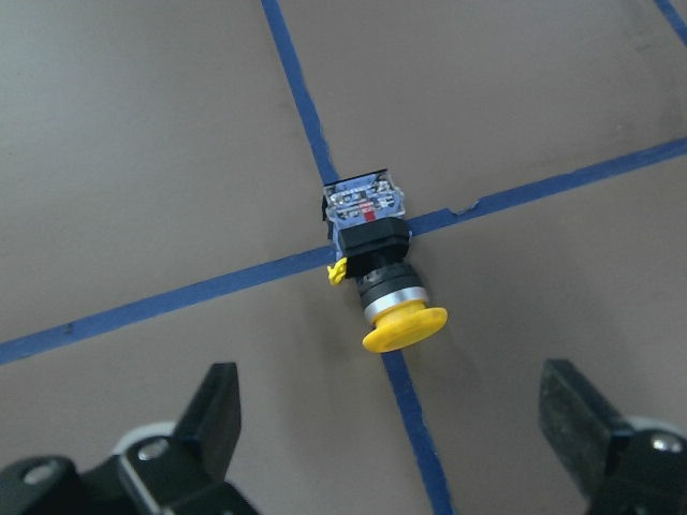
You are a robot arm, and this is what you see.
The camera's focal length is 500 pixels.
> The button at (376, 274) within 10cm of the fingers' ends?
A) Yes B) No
A
